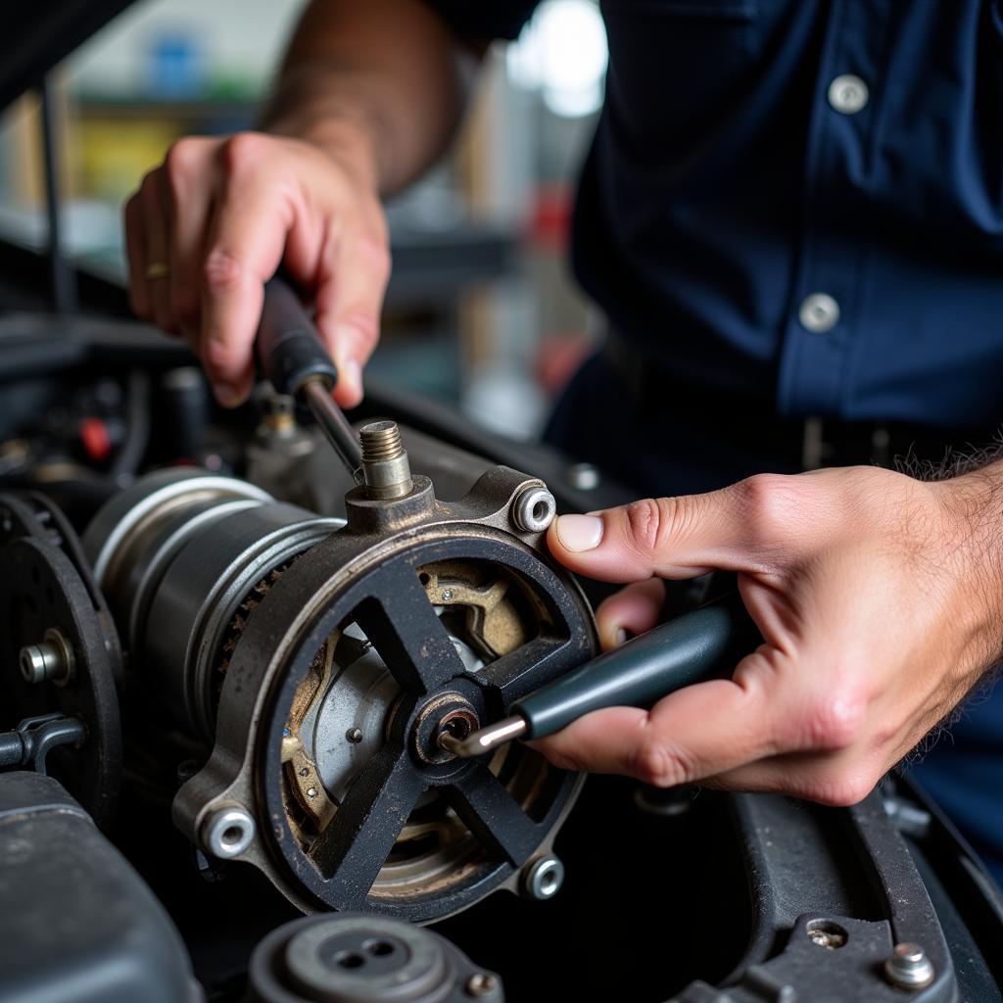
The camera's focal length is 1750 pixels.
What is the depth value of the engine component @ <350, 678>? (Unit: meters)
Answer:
0.538 m.
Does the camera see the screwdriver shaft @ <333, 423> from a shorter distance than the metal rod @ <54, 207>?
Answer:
Yep.
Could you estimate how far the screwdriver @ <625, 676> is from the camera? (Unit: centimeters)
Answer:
51.9 cm.
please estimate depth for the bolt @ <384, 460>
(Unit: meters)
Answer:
0.522 m.
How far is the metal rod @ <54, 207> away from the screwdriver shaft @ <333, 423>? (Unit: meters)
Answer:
0.381 m.
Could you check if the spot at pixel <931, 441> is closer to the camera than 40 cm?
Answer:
Nope.
